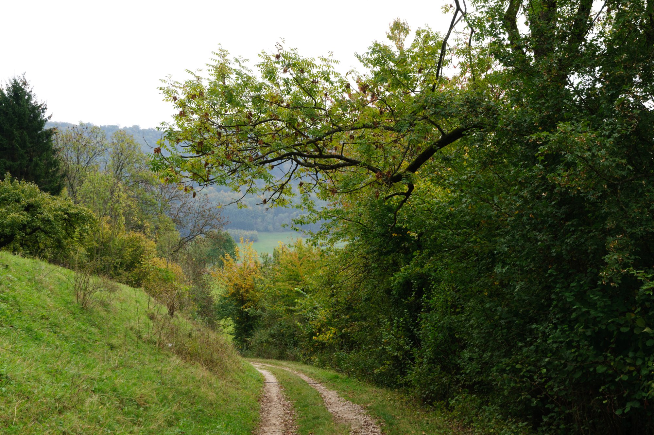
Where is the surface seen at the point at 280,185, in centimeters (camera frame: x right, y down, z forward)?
(-113, -78, 923)

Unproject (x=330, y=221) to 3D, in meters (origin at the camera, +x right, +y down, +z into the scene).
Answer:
(0.13, 0.12, 12.88)

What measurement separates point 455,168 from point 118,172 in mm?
36545

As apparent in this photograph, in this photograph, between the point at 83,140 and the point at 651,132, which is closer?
the point at 651,132

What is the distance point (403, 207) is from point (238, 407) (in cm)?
697

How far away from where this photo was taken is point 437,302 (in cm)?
984

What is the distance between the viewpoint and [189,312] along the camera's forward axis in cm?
2095

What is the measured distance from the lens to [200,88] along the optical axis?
759 centimetres

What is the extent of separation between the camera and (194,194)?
288 inches

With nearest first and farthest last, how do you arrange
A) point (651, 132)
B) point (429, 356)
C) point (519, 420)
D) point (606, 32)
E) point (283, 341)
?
point (651, 132)
point (606, 32)
point (519, 420)
point (429, 356)
point (283, 341)

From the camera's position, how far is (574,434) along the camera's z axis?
5539mm

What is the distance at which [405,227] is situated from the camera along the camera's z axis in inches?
478

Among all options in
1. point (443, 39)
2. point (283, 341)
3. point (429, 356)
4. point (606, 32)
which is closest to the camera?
point (606, 32)

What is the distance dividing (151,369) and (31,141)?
27.1m

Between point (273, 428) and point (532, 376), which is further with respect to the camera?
point (273, 428)

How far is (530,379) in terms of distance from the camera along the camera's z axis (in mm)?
6293

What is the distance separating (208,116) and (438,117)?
14.5 feet

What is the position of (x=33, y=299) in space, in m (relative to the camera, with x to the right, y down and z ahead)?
(-6.71, 1.88, 8.70)

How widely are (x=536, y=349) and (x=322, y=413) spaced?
6328 millimetres

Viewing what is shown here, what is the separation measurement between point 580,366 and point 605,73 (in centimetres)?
393

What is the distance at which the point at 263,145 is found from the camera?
7684 mm

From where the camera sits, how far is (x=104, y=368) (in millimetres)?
7387
